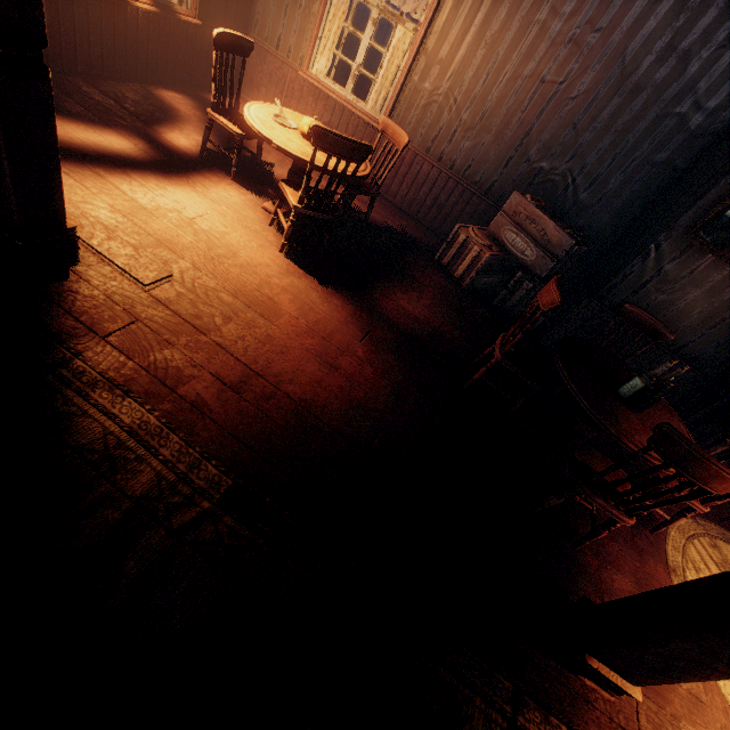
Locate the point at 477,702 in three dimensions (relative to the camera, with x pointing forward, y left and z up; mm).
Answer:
(1816, -559, -1677)

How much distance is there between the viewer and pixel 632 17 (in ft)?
13.5

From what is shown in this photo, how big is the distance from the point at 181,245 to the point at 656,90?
5.62 m

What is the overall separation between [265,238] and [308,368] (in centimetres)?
172

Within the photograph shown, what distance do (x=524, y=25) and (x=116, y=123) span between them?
194 inches

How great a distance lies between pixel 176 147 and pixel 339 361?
10.9ft

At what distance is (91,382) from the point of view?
2.01 metres

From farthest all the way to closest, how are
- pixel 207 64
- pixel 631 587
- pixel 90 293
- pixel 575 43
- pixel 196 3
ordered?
pixel 207 64
pixel 196 3
pixel 575 43
pixel 631 587
pixel 90 293

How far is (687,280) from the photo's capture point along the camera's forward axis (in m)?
4.08

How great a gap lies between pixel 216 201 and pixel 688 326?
553 centimetres

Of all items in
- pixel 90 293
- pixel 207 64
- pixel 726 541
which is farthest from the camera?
pixel 207 64

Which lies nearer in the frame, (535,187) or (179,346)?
(179,346)

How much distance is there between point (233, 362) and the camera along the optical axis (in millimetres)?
2561

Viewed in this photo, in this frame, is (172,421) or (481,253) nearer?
(172,421)

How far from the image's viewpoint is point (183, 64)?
204 inches

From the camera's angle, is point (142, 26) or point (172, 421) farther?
point (142, 26)

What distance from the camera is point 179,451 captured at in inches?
78.2

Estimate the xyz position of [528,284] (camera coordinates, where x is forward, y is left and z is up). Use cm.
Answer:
(479, -215, 105)

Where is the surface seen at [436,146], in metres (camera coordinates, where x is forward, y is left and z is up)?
(5.53, -1.08, 3.31)

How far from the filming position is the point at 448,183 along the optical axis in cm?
568

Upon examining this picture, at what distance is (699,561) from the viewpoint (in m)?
3.39

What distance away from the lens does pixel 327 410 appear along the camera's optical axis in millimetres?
2652

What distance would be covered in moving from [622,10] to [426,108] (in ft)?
7.76
